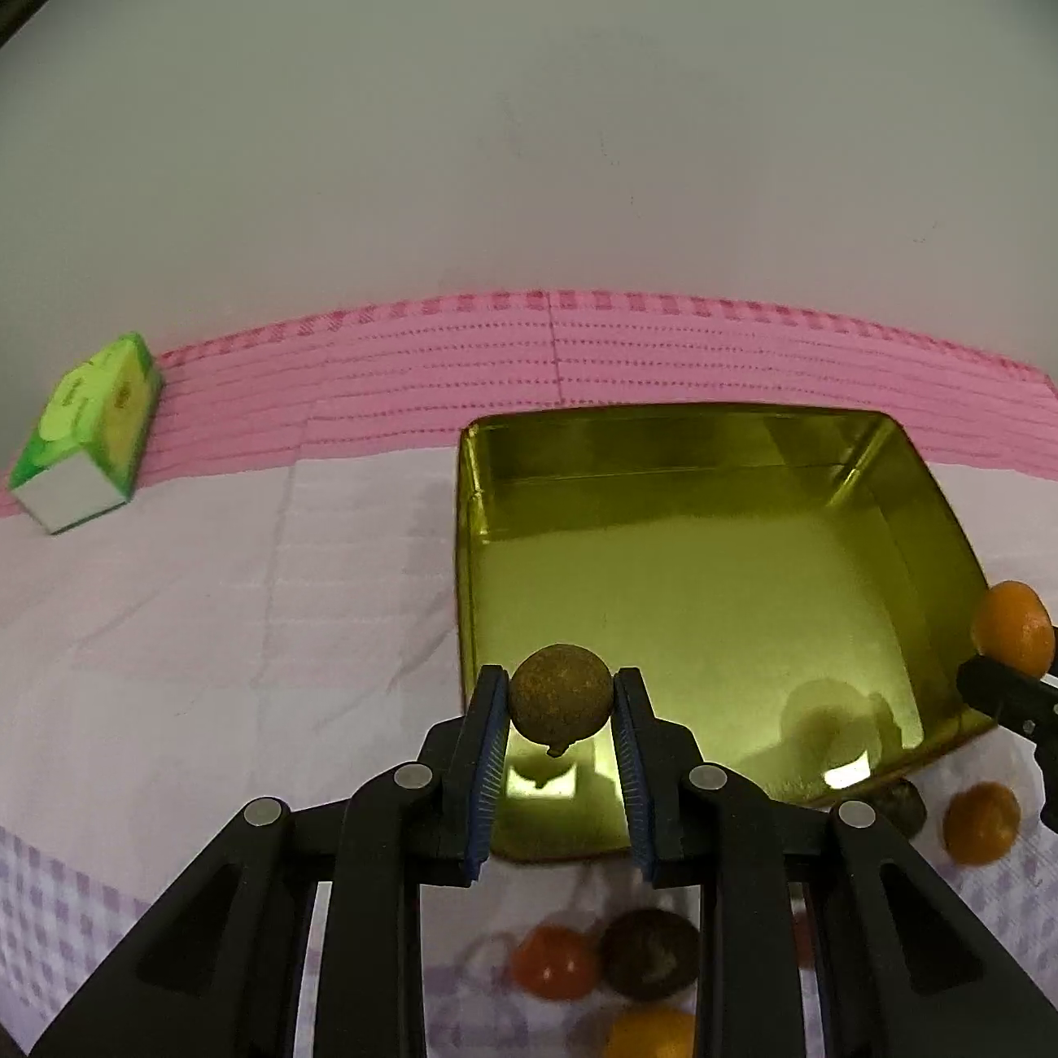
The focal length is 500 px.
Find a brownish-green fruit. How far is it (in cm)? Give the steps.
Pixel: (561, 692)
Edge pixels: (514, 724), (606, 666)
Size in the image = √((606 - 514)² + (724 - 666)²) = 109 px
True size ≈ 2.6 cm
Depth = focal length × true size / size in the image = 500 × 2.6 / 109 = 11.9 cm
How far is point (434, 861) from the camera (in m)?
0.06
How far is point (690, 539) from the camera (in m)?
0.24
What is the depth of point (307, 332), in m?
0.33
